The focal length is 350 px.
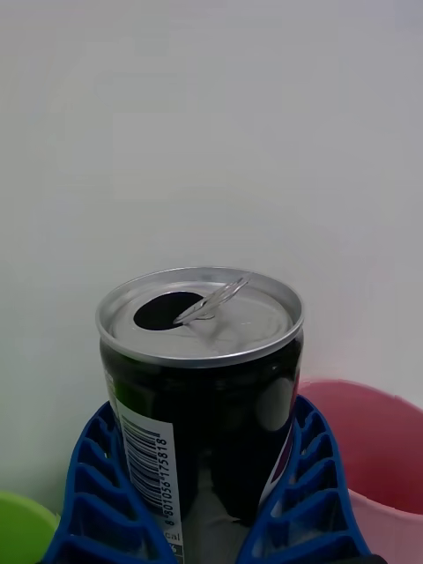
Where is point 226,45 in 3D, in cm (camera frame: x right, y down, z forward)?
(1.1, -15.1, 21.8)

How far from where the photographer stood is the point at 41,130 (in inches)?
7.26

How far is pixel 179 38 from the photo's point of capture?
8.00 inches

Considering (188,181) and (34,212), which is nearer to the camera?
(34,212)

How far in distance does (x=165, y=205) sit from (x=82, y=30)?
0.10 metres

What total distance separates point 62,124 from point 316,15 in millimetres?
194

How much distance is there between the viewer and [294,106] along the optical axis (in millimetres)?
258

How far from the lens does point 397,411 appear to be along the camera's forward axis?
36.9 centimetres

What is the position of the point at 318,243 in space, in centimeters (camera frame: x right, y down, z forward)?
(9.9, -3.7, 31.6)

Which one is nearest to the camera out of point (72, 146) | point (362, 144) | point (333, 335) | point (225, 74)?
point (72, 146)

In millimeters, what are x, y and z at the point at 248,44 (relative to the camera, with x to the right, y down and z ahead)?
(25, -157, 225)

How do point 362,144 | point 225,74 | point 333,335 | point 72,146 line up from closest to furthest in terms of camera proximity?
point 72,146 → point 225,74 → point 362,144 → point 333,335

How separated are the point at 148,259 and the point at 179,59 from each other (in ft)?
0.41

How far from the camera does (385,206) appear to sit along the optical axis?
34.6cm

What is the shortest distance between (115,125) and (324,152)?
0.17 metres

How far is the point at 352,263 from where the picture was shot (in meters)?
0.35

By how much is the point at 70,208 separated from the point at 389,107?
284 mm

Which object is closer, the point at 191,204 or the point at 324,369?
the point at 191,204

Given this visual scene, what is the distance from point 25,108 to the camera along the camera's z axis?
0.18 m

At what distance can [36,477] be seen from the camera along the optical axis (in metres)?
0.24

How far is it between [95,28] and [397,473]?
1.534 ft

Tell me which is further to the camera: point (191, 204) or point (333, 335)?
point (333, 335)

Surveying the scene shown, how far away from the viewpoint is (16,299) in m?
0.20
